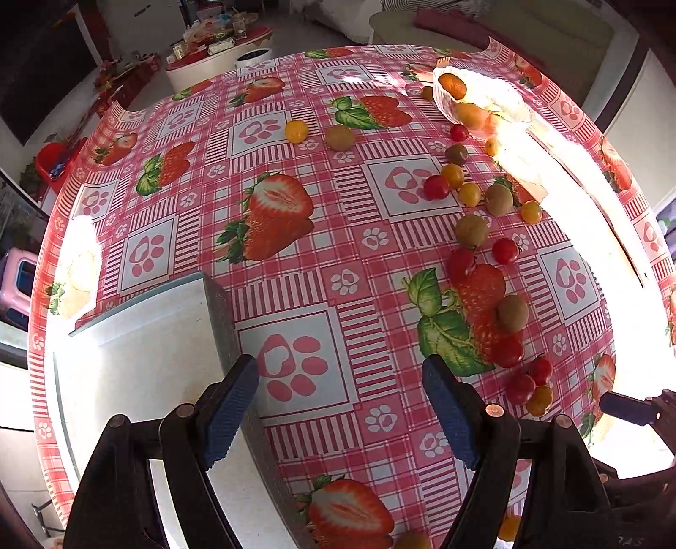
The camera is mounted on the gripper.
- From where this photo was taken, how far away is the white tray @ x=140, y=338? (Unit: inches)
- Somewhere near 6.5 in.
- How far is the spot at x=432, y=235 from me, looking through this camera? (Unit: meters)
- Estimated at 0.189 m.
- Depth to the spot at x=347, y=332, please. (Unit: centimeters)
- About 16.7 cm from the camera.
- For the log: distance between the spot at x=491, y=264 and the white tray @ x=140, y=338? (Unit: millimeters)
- Close to 289 mm.
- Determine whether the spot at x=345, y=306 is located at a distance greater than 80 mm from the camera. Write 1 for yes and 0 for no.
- 1
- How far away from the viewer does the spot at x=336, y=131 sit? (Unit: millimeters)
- The spot at x=336, y=131 sits about 205 mm away.
